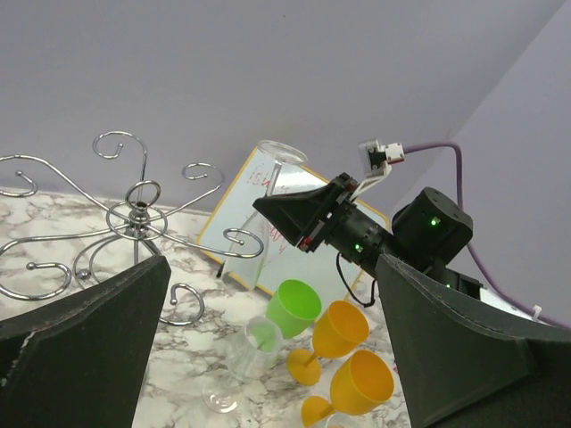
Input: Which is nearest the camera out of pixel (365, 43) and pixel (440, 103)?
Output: pixel (365, 43)
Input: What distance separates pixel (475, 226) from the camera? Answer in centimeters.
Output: roughly 92.8cm
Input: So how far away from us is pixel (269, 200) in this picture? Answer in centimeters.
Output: roughly 44.9cm
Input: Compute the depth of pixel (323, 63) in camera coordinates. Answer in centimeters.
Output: roughly 71.7cm
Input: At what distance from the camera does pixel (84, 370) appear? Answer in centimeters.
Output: roughly 8.7cm
